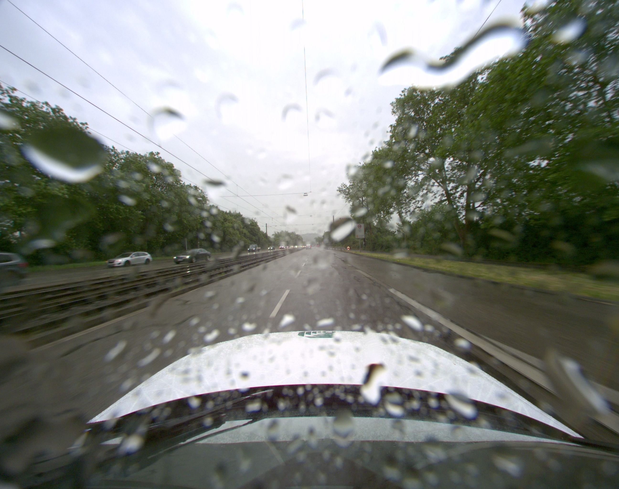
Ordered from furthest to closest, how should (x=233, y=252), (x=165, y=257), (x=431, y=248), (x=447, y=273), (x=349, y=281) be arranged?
(x=233, y=252) > (x=165, y=257) > (x=431, y=248) > (x=447, y=273) > (x=349, y=281)

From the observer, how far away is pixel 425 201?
2533 cm

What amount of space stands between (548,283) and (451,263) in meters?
7.21

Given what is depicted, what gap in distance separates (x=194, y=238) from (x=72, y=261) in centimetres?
2258

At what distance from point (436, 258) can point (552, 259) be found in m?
7.14

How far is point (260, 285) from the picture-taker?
352 inches

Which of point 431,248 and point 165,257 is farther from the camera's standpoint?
point 165,257

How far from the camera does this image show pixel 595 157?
801cm

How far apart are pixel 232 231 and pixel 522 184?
207ft

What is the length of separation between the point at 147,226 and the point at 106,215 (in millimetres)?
9604

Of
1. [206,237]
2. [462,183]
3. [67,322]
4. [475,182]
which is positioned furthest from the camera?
[206,237]

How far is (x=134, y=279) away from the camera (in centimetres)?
1210

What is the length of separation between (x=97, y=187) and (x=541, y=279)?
36.4 meters

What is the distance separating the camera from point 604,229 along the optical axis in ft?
40.8

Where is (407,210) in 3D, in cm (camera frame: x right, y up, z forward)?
(1095, 379, 2704)

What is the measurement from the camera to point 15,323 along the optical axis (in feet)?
17.2

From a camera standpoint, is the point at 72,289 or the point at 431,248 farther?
the point at 431,248

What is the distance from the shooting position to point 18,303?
7636 mm

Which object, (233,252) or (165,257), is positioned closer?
(165,257)

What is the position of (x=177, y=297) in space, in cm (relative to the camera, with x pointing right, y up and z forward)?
(-417, -164, 710)

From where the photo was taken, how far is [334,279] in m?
10.1

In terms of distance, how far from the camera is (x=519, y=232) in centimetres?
1659

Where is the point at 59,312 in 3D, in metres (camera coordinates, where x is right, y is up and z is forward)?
(-6.84, -1.83, 6.22)
